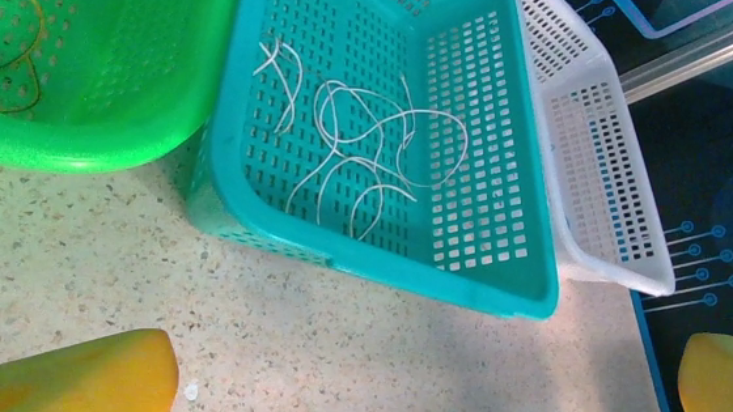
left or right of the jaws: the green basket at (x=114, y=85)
Going by the photo, left.
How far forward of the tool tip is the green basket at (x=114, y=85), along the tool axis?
17.2 centimetres along the approach axis.
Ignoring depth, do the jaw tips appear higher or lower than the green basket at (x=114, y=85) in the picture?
The jaw tips are lower in the picture.
